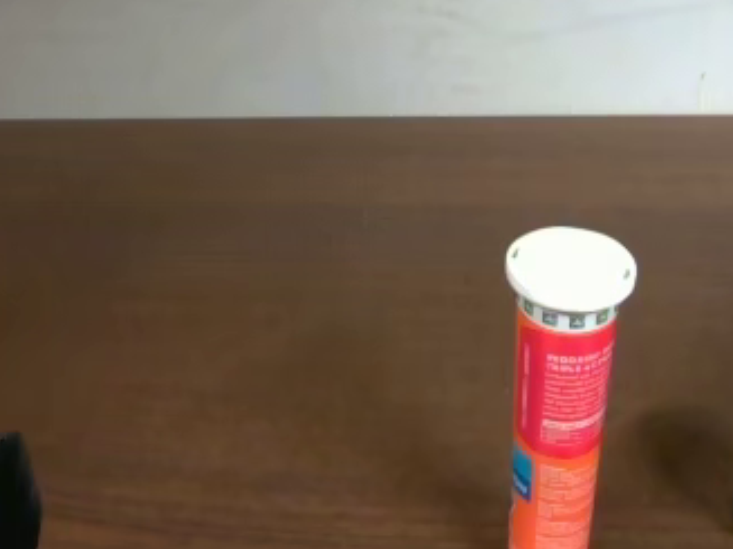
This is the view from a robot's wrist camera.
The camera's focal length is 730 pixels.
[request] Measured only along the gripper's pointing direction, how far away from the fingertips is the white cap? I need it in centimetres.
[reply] 9.2 centimetres
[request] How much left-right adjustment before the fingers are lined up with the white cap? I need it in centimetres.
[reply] 4.5 centimetres right
